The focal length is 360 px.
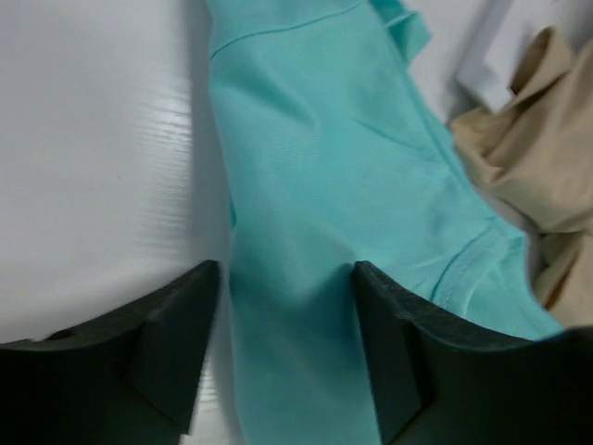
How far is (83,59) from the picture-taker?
0.446ft

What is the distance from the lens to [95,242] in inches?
5.43

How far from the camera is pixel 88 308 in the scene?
0.140 metres

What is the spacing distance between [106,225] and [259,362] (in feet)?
0.259

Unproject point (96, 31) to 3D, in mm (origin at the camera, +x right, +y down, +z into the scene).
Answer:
(-78, -76, 138)

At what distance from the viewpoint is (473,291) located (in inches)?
6.70

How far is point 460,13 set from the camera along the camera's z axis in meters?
0.238

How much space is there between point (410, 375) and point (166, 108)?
0.132 meters

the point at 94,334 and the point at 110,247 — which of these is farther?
the point at 110,247

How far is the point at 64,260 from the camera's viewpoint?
136mm

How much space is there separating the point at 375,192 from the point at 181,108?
89 millimetres

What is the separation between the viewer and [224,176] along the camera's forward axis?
6.16 inches

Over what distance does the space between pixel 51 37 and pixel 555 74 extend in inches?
11.35

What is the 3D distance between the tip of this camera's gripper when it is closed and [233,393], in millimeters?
66

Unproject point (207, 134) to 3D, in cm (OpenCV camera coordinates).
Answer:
(-3.9, -3.9, 15.3)

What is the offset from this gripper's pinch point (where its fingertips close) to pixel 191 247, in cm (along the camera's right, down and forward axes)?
(-3.9, -0.8, 0.2)

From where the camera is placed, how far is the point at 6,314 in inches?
5.08

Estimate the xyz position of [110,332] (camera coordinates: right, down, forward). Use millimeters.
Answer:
(-40, 22, 76)

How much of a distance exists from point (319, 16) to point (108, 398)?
0.488ft

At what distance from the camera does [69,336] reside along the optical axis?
0.236 feet

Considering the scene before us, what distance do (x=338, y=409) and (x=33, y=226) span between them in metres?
0.132

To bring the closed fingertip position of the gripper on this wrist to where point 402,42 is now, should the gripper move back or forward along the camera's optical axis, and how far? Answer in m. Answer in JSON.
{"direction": "forward", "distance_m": 0.026}

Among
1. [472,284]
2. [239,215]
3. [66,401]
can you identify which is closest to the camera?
[66,401]

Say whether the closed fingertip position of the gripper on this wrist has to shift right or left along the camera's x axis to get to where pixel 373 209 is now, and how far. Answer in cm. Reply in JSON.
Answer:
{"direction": "right", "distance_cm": 3.8}

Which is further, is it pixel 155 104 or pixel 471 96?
pixel 471 96

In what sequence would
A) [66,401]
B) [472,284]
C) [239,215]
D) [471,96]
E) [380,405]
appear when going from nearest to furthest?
1. [66,401]
2. [380,405]
3. [239,215]
4. [472,284]
5. [471,96]
